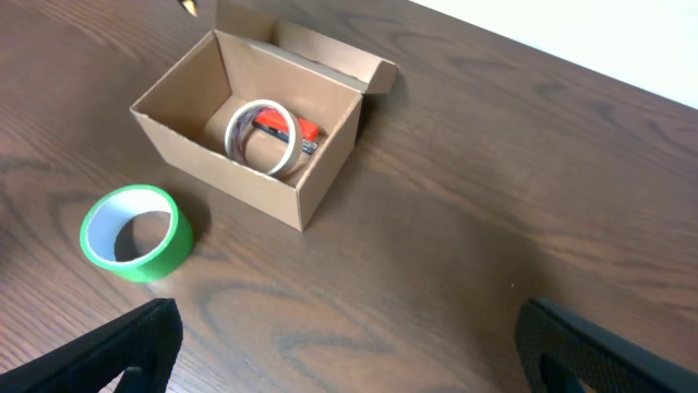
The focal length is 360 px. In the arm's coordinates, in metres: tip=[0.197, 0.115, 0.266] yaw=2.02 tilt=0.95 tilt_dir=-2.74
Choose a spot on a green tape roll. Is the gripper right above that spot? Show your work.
Green tape roll: pixel (136, 200)
Spot straight below the gripper: (328, 375)
Offset right in the picture ≈ -0.208 m
Offset up in the picture ≈ 0.161 m
Picture right, in the arm's axes = (cos(yaw), sin(yaw)) = (cos(2.02), sin(2.02)) = (-0.434, 0.901)
Picture up, in the arm's axes = (-sin(yaw), cos(yaw)) = (-0.901, -0.434)
Move = offset right · picture right + offset up · picture up = -0.208 · (-0.434, 0.901) + 0.161 · (-0.901, -0.434) = (-0.055, -0.257) m
Goal = tip + move = (0.197, 0.115) + (-0.055, -0.257) = (0.142, -0.142) m
Length of the move = √((-0.055)² + (-0.257)²) = 0.263 m
Lined up (within 0.02 m)? 0.263 ≥ 0.02, so no
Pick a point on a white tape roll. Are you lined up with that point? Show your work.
White tape roll: pixel (291, 153)
Spot straight below the gripper: (328, 375)
Offset right in the picture ≈ -0.047 m
Offset up in the picture ≈ 0.215 m
Picture right, in the arm's axes = (cos(yaw), sin(yaw)) = (cos(2.02), sin(2.02)) = (-0.434, 0.901)
Picture up, in the arm's axes = (-sin(yaw), cos(yaw)) = (-0.901, -0.434)
Move = offset right · picture right + offset up · picture up = -0.047 · (-0.434, 0.901) + 0.215 · (-0.901, -0.434) = (-0.173, -0.136) m
Goal = tip + move = (0.197, 0.115) + (-0.173, -0.136) = (0.024, -0.021) m
Length of the move = √((-0.173)² + (-0.136)²) = 0.220 m
Lined up (within 0.02 m)? 0.220 ≥ 0.02, so no
